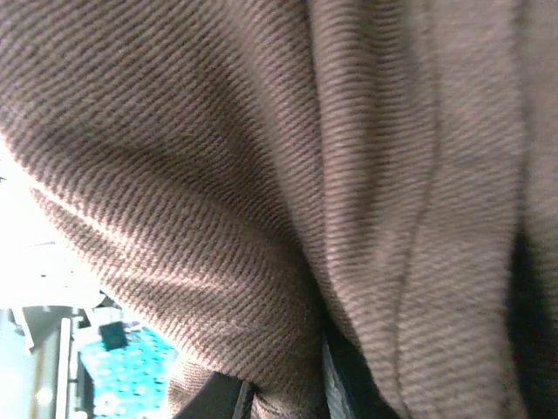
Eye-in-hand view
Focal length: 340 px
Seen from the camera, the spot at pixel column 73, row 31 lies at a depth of 62 mm.
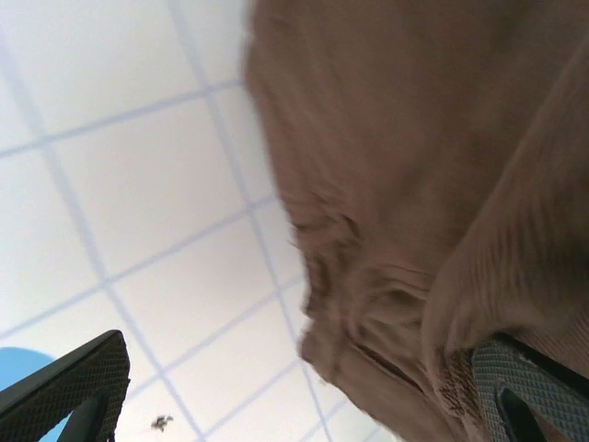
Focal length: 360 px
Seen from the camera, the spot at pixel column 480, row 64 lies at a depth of 113 mm.
